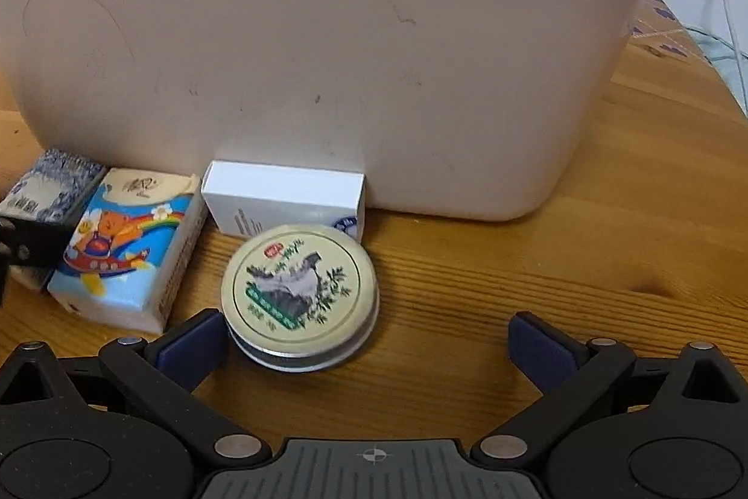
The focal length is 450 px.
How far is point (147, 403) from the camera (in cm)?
6.5
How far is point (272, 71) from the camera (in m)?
0.127
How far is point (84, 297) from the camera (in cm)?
13.4
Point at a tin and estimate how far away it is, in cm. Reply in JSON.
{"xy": [299, 291], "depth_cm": 14.3}
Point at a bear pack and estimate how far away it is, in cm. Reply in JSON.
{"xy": [127, 245], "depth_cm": 14.7}
